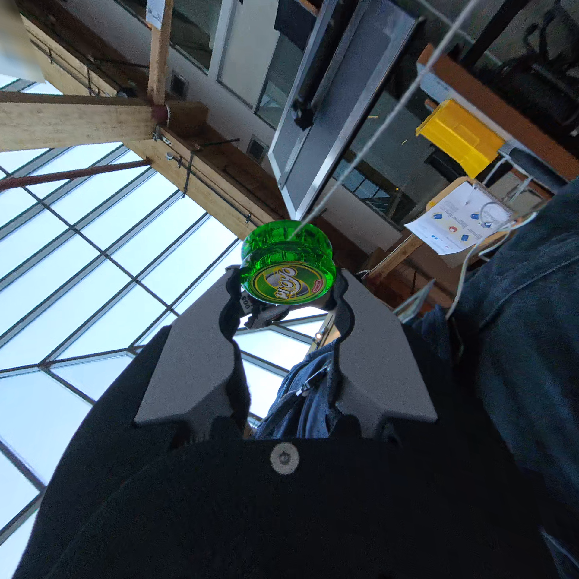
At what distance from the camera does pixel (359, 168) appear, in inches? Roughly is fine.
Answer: 181 inches
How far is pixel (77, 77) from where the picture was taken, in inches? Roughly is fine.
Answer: 181 inches
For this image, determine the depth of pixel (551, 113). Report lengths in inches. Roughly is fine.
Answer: 55 inches
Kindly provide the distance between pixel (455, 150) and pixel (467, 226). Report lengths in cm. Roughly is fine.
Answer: 42 centimeters
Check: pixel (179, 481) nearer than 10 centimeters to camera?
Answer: yes
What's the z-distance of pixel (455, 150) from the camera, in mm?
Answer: 892 millimeters
